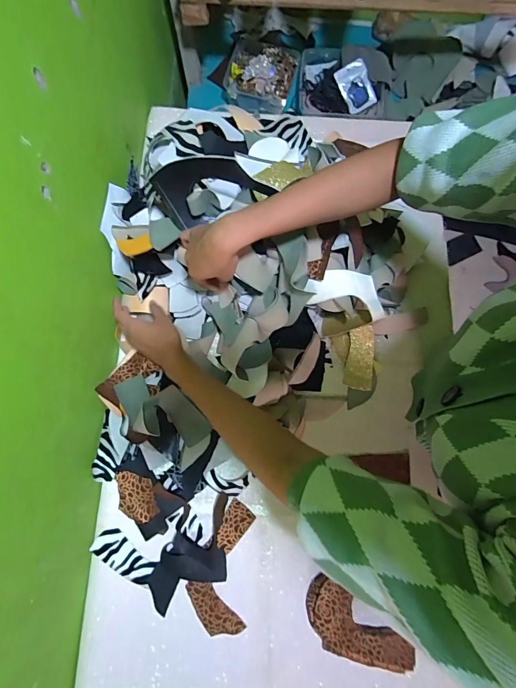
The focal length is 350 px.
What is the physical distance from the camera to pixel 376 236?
1.962ft

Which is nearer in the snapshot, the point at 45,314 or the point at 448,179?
the point at 448,179

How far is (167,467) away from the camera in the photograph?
22.96 inches

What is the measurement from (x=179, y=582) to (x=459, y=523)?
47.5cm

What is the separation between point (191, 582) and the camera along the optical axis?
0.549 metres

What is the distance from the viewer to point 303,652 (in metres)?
0.527

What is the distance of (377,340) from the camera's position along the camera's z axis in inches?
24.96

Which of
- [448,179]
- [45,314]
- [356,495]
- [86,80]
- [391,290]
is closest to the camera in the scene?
[356,495]

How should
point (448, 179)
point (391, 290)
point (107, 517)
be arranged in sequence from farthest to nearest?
1. point (391, 290)
2. point (107, 517)
3. point (448, 179)

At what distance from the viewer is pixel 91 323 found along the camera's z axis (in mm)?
526

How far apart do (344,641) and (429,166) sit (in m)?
0.628

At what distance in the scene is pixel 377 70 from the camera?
34.81 inches

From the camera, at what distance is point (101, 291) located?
0.542 metres

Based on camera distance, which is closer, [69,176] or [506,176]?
[506,176]

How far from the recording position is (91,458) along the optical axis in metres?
0.544

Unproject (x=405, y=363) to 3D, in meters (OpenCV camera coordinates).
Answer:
(0.261, 0.035, 0.620)

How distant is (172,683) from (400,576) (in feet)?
1.668

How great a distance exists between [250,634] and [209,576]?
10.4 cm

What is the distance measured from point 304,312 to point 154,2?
734 millimetres

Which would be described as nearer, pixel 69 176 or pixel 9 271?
pixel 9 271

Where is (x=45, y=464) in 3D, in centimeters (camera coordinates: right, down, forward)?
(-26.8, 15.3, 44.2)

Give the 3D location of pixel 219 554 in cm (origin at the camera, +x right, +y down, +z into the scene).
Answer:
(-6.0, 33.0, 54.9)

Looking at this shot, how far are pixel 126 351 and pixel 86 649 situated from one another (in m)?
0.457
